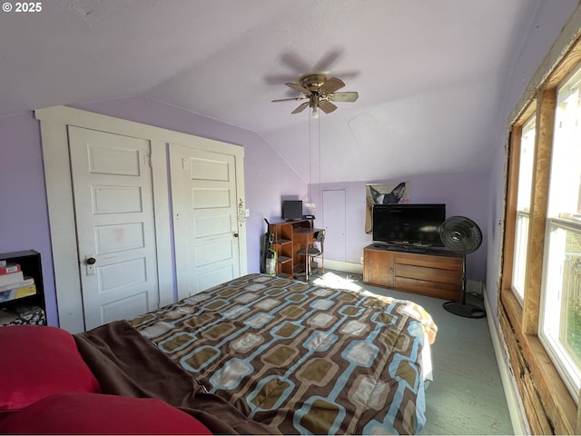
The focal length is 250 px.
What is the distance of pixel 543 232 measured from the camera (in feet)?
4.09

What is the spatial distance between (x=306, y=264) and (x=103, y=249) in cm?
282

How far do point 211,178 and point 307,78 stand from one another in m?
1.68

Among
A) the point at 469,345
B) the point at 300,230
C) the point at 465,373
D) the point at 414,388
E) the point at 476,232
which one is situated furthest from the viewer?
the point at 300,230

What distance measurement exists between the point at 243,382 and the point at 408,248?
133 inches

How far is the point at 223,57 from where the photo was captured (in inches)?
69.7

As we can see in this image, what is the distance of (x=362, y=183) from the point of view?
441 centimetres

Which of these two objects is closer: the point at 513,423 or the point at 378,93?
the point at 513,423

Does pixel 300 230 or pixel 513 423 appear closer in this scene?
pixel 513 423

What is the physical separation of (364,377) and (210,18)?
1.93m

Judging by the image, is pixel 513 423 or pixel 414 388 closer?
pixel 414 388

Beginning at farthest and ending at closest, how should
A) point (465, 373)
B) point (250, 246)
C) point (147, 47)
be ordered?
point (250, 246) → point (465, 373) → point (147, 47)

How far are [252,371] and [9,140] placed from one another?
2.27 metres

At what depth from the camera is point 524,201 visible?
187 centimetres

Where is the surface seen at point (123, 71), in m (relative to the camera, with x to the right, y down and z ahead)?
(-1.13, -0.99, 1.67)

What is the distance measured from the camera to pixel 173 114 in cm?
268

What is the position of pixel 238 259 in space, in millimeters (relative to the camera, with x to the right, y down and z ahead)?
(-742, 588, 3504)

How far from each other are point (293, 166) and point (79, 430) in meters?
4.16

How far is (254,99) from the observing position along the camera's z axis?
8.43ft

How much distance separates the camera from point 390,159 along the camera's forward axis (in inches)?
146

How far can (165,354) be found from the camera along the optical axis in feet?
4.04

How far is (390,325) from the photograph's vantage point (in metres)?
1.53

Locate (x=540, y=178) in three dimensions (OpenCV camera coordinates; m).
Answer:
(1.26, -0.20, 1.24)
